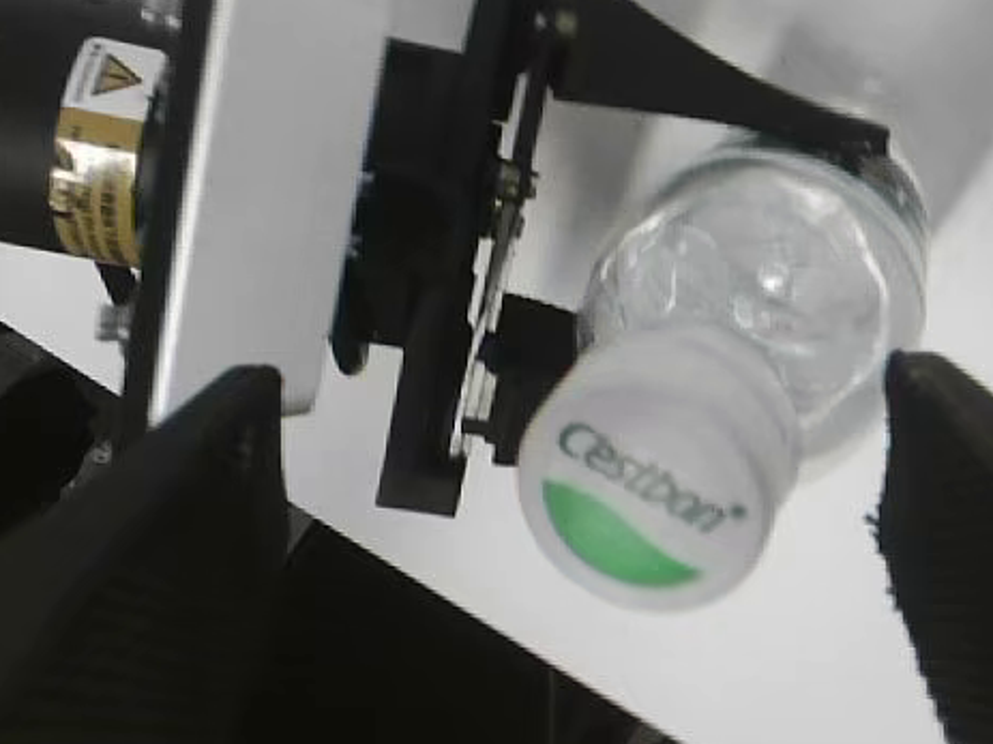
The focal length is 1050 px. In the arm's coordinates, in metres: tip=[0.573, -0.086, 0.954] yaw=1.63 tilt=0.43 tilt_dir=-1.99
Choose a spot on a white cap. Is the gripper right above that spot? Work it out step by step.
White cap: pixel (659, 459)
Where the gripper would land: (593, 432)
Gap right in the image ≈ 0.008 m
Gap up in the image ≈ -0.002 m
Image right, in the arm's axes = (cos(yaw), sin(yaw)) = (cos(1.63), sin(1.63)) = (-0.059, 0.998)
Image up, in the arm's axes = (-sin(yaw), cos(yaw)) = (-0.998, -0.059)
Move = gap right × image right + gap up × image up = 0.008 × (-0.059, 0.998) + (-0.002) × (-0.998, -0.059) = (0.002, 0.008) m
Goal = tip + move = (0.573, -0.086) + (0.002, 0.008) = (0.575, -0.078) m
Distance to move = √(0.002² + 0.008²) = 0.008 m
Lined up (within 0.02 m)? 0.008 < 0.02, so yes
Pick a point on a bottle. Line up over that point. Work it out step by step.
Bottle: pixel (749, 309)
Where the gripper would land: (593, 432)
Gap right in the image ≈ 0.006 m
Gap up in the image ≈ -0.002 m
Image right, in the arm's axes = (cos(yaw), sin(yaw)) = (cos(1.63), sin(1.63)) = (-0.059, 0.998)
Image up, in the arm's axes = (-sin(yaw), cos(yaw)) = (-0.998, -0.059)
Move = gap right × image right + gap up × image up = 0.006 × (-0.059, 0.998) + (-0.002) × (-0.998, -0.059) = (0.002, 0.006) m
Goal = tip + move = (0.573, -0.086) + (0.002, 0.006) = (0.575, -0.080) m
Distance to move = √(0.002² + 0.006²) = 0.006 m
Lined up before the move (within 0.02 m)? 0.006 < 0.02, so yes
